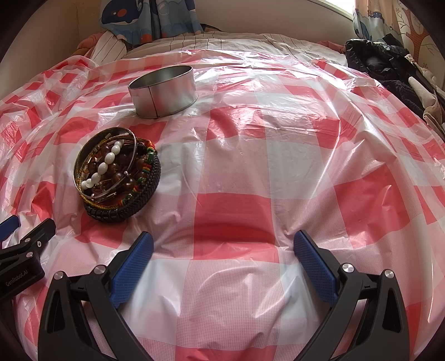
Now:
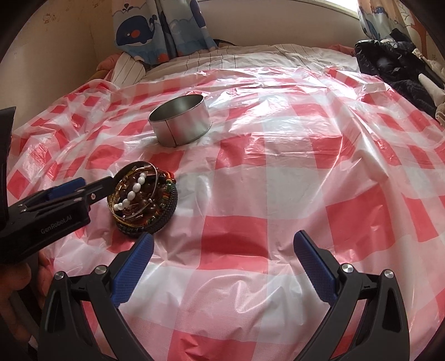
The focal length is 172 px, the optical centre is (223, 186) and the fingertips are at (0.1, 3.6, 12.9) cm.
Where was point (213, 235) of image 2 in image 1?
[209, 218]
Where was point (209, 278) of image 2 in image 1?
[211, 273]
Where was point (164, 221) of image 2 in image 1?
[144, 200]
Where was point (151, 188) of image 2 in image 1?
[127, 160]
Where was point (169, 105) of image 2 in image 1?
[152, 75]
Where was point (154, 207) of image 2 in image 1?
[131, 183]
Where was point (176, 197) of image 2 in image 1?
[159, 169]
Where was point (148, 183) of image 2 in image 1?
[124, 154]
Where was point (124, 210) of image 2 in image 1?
[93, 187]
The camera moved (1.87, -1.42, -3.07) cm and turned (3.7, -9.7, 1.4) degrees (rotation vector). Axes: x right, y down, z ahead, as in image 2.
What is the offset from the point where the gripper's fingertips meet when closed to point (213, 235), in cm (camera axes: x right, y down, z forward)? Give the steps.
Same point in image 1: (209, 218)
Lens distortion: small
Corrected for the turn = (209, 218) rotated by (-3.7, 9.7, -1.4) degrees = (239, 230)
Shift in x = 239 - 213 = 26 px
Pixels from centre = 239 - 223 = 16 px
Depth = (focal length * move right - pixels from centre * move ahead) / shift = (172 * 1.87 - 16 * (-3.07)) / 26 = (321.64 - (-49.12)) / 26 = 370.76 / 26 = 14.3 cm
Right of the camera = (x - centre x) * depth / focal length = (213 - 223) * 14.3 / 172 = -0.8 cm
Down from the camera = (y - centre y) * depth / focal length = (235 - 186) * 14.3 / 172 = 4.1 cm
From the fingertips = (right, down, depth) - fingertips = (-0.8, 4.1, 14.3) - (0.1, 3.6, 12.9) = (-0.9, 0.5, 1.4) cm
Between the fingers? maybe
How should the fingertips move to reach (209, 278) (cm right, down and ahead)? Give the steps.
Same point in image 1: (211, 273)
Lens distortion: large, but it has little effect on this depth
Corrected for the turn = (211, 273) rotated by (-3.7, 9.7, -1.4) degrees = (243, 288)
Shift in x = 243 - 209 = 34 px
Pixels from centre = 243 - 223 = 20 px
Depth = (focal length * move right - pixels from centre * move ahead) / shift = (172 * 1.87 - 20 * (-3.07)) / 34 = (321.64 - (-61.4)) / 34 = 383.04 / 34 = 11.3 cm
Right of the camera: about -1.0 cm
Down from the camera: about 6.7 cm
From the fingertips = (right, down, depth) - fingertips = (-1.0, 6.7, 11.3) - (0.1, 3.6, 12.9) = (-1.1, 3.1, -1.6) cm
Between the fingers? no
